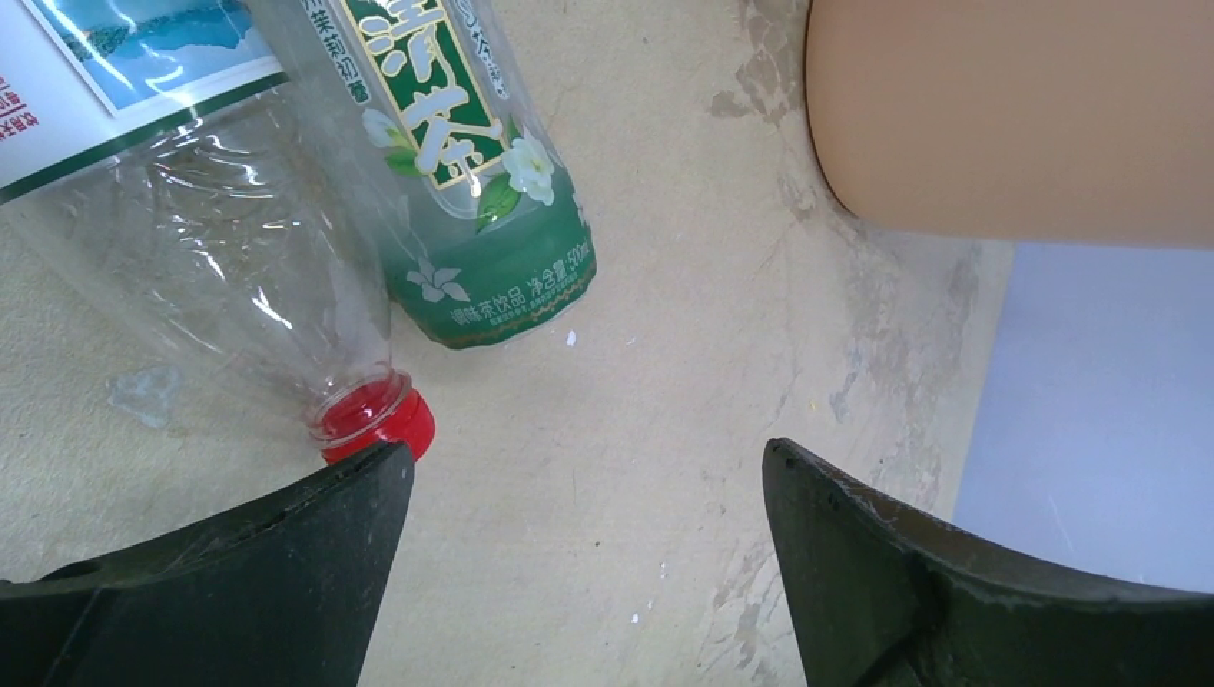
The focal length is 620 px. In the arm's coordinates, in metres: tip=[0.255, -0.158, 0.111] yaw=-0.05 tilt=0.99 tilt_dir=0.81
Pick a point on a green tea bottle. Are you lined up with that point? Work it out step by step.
Green tea bottle: pixel (473, 186)
Going straight down, the gripper lands at: (395, 385)
Offset right in the picture ≈ -0.004 m
Offset up in the picture ≈ 0.064 m
Picture right, in the arm's axes = (cos(yaw), sin(yaw)) = (cos(-0.05), sin(-0.05)) = (0.999, -0.050)
Picture up, in the arm's axes = (-sin(yaw), cos(yaw)) = (0.050, 0.999)
Move = offset right × picture right + offset up × picture up = -0.004 × (0.999, -0.050) + 0.064 × (0.050, 0.999) = (-0.001, 0.064) m
Target = tip + move = (0.255, -0.158) + (-0.001, 0.064) = (0.254, -0.094) m
Length of the move = √((-0.001)² + 0.064²) = 0.064 m
Lined up (within 0.02 m)? 0.064 ≥ 0.02, so no
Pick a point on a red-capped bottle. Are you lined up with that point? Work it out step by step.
Red-capped bottle: pixel (215, 258)
Going straight down, the gripper lands at: (395, 385)
Offset right in the picture ≈ -0.062 m
Offset up in the picture ≈ 0.045 m
Picture right, in the arm's axes = (cos(yaw), sin(yaw)) = (cos(-0.05), sin(-0.05)) = (0.999, -0.050)
Picture up, in the arm's axes = (-sin(yaw), cos(yaw)) = (0.050, 0.999)
Move = offset right × picture right + offset up × picture up = -0.062 × (0.999, -0.050) + 0.045 × (0.050, 0.999) = (-0.060, 0.048) m
Target = tip + move = (0.255, -0.158) + (-0.060, 0.048) = (0.195, -0.110) m
Length of the move = √((-0.060)² + 0.048²) = 0.077 m
Lined up (within 0.02 m)? 0.077 ≥ 0.02, so no
